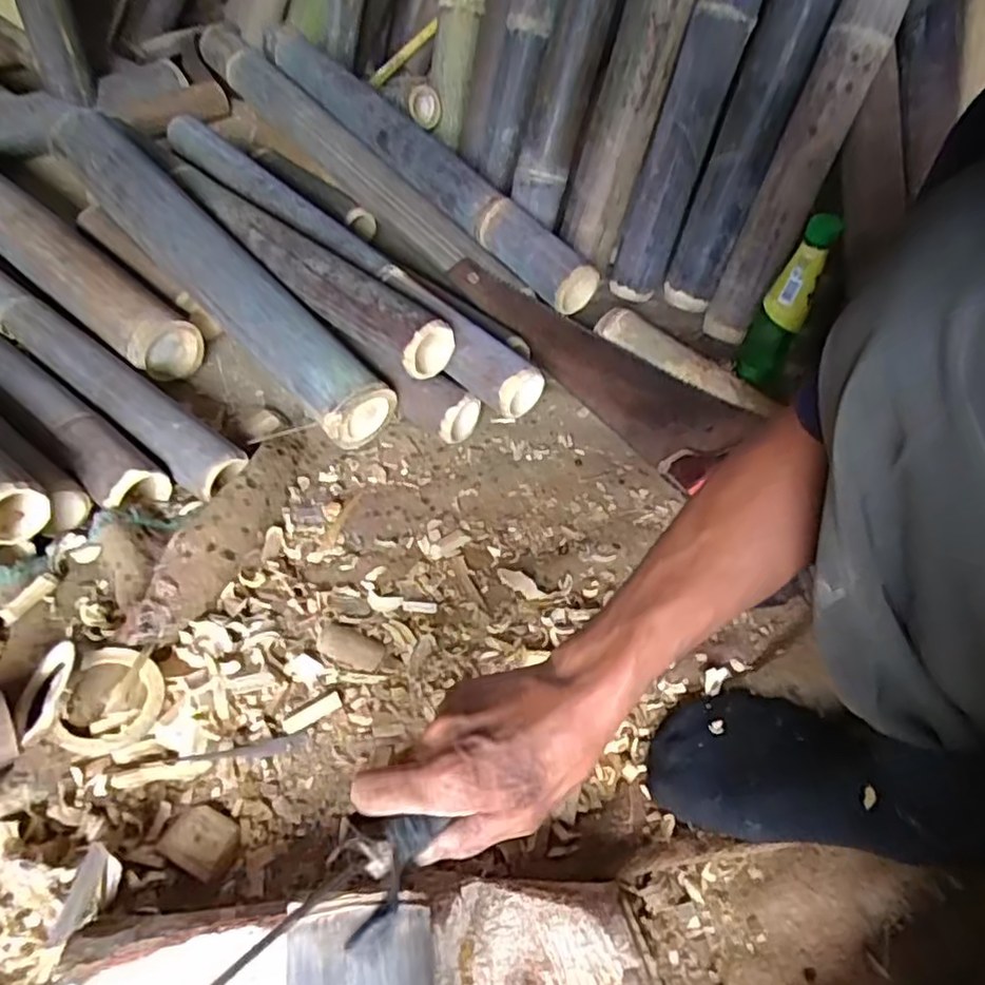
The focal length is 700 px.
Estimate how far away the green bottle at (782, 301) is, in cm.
74.2
